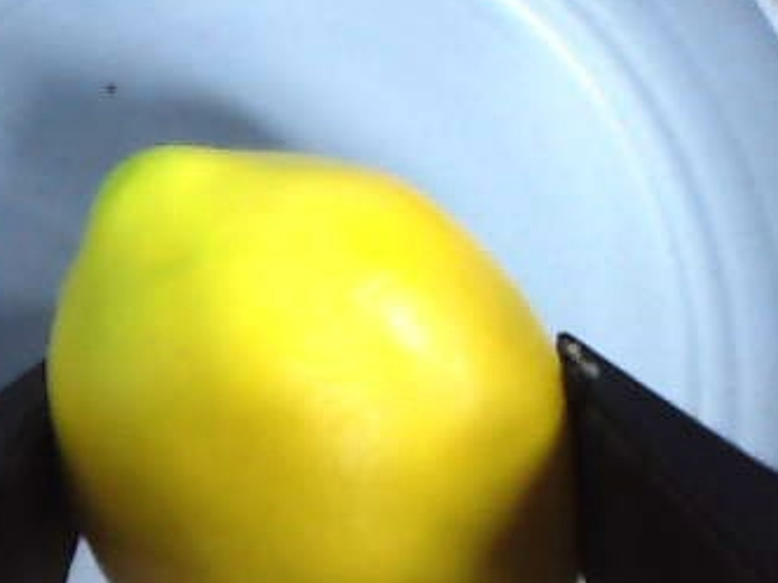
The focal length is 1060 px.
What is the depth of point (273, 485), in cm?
9.9
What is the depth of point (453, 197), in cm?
22.0
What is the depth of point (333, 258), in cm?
10.6
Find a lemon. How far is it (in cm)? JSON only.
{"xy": [308, 396], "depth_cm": 10.0}
